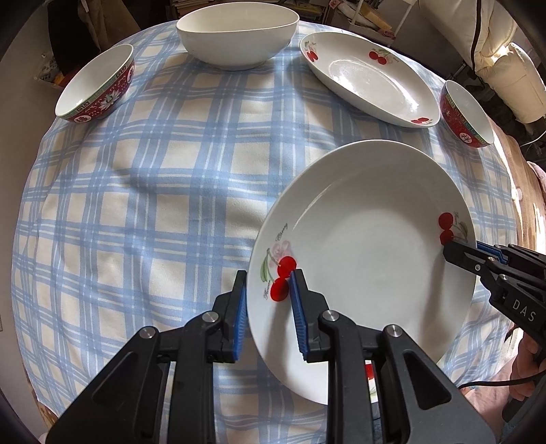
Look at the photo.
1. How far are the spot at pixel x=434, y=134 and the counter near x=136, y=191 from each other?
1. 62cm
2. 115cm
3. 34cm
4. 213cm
3
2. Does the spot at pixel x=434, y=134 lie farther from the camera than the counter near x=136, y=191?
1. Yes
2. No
1
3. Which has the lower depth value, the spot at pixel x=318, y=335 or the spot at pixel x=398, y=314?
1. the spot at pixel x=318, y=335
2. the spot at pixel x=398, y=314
1
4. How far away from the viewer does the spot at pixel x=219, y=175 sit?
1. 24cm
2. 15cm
2
